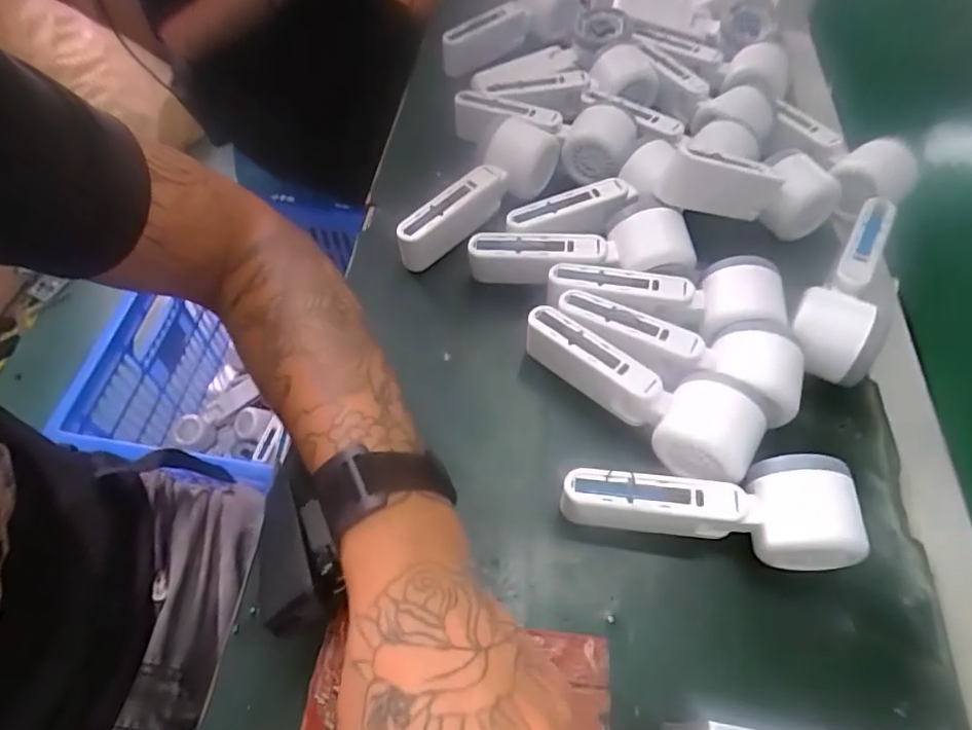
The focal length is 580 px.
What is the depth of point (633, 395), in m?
0.356
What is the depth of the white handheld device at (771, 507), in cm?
34.4
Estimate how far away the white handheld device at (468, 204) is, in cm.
46.9
